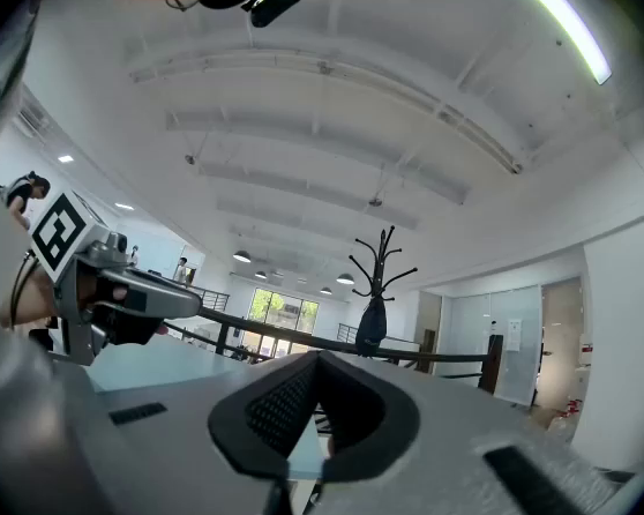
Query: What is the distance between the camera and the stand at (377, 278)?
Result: Roughly 0.93 m
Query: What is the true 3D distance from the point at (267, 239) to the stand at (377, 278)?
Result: Roughly 5.51 m
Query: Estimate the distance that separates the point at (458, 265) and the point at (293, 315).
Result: Roughly 5.95 m
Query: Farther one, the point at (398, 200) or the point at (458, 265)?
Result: The point at (398, 200)
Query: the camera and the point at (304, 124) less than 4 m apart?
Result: Yes
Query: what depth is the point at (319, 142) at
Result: Roughly 2.50 m
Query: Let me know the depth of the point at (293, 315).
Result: Roughly 6.82 m
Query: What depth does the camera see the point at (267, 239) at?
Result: Roughly 5.92 m
